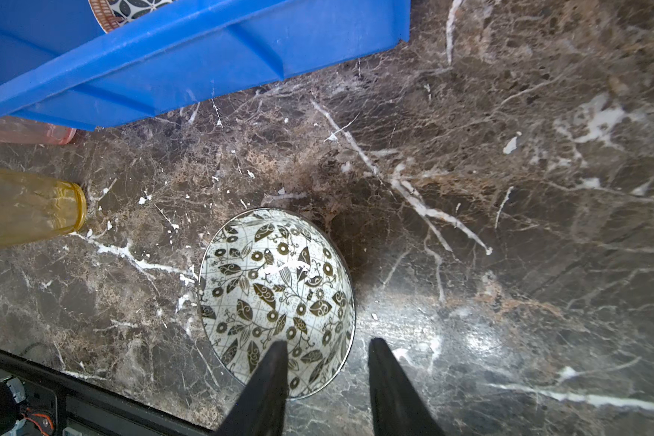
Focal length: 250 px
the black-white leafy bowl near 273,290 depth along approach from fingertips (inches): 4.1
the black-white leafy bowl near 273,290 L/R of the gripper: left
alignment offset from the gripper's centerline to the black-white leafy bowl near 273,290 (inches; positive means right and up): [-1.8, -2.7]
